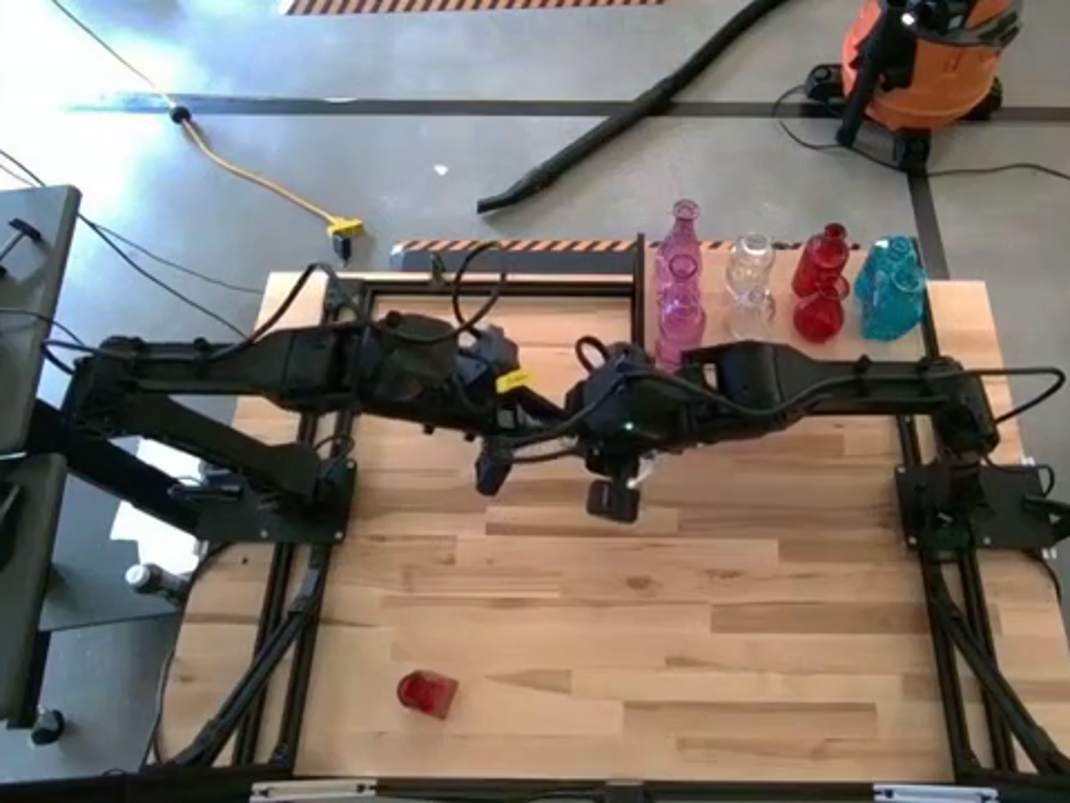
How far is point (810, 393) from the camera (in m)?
0.588
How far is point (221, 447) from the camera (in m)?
0.817
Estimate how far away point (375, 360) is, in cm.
59.8
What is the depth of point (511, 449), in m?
0.651
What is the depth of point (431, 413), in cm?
66.6
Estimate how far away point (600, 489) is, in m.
0.681
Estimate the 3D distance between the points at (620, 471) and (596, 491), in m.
0.036
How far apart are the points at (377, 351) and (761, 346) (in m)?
0.318
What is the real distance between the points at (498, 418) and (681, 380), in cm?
18.8
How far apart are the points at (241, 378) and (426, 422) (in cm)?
16.4
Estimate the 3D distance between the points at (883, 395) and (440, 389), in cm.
39.6
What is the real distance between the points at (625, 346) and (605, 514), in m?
0.172
